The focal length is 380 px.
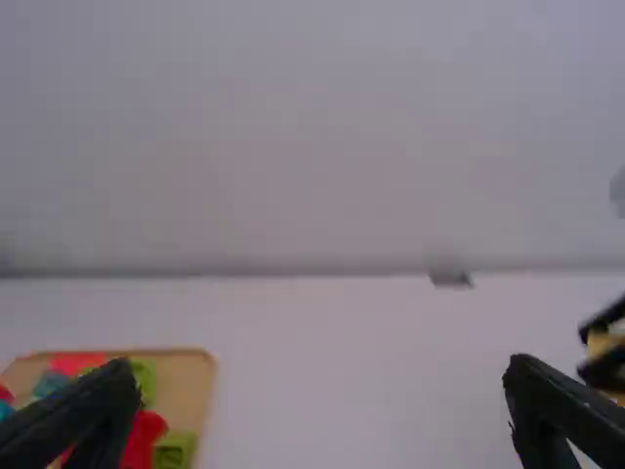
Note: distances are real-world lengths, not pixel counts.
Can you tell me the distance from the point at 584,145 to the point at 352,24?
373 millimetres

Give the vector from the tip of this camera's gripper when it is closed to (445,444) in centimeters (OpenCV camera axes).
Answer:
(13.6, 19.1, 32.0)

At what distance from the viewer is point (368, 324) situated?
55.6 centimetres

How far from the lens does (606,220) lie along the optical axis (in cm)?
61.5

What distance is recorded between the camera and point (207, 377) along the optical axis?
0.479m

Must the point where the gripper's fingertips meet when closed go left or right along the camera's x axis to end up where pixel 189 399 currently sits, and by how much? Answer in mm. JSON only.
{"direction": "left", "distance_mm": 158}

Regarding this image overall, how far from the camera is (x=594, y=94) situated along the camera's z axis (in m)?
0.503

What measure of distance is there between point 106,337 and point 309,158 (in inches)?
15.07

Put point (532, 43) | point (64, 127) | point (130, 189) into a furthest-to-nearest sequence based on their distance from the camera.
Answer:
point (130, 189) → point (64, 127) → point (532, 43)

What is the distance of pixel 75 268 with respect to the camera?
0.653 metres

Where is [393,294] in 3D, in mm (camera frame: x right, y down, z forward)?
(115, 89, 607)

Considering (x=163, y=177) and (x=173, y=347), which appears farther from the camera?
(x=163, y=177)

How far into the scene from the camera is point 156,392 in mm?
460

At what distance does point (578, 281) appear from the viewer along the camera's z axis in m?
0.627

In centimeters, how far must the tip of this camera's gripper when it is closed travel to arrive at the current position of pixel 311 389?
40.6

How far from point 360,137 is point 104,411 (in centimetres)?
49.3

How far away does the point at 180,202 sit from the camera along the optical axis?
58.4 cm

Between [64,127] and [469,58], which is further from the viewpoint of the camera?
[64,127]

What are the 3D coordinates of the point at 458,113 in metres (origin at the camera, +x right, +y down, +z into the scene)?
(0.186, -0.168, 0.513)

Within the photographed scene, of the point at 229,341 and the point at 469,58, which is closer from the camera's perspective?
the point at 469,58

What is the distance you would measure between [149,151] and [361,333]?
1.295 ft

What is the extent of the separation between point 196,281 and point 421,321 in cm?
36.5

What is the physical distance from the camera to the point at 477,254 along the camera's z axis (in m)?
0.650

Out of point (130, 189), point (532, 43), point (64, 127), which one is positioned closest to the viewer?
point (532, 43)

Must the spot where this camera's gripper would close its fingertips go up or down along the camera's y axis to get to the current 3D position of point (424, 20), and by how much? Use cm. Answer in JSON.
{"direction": "up", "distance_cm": 29.3}

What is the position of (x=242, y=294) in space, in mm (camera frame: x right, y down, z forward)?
(-125, 90, 607)

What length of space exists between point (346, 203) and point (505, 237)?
0.276m
